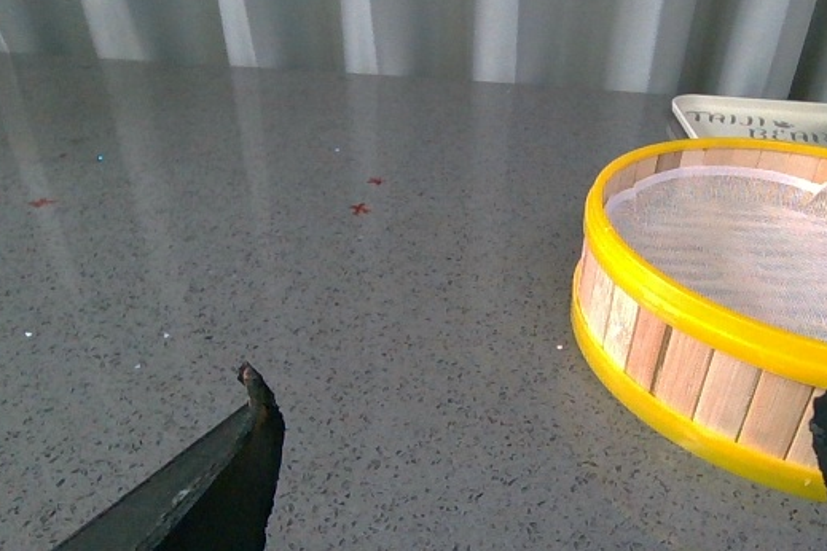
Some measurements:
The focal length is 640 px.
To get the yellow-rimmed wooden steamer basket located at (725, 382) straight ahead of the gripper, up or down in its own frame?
Down
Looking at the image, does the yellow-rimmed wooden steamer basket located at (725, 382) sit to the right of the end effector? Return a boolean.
True
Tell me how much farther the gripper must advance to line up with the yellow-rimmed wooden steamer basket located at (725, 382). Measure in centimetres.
10.6 cm
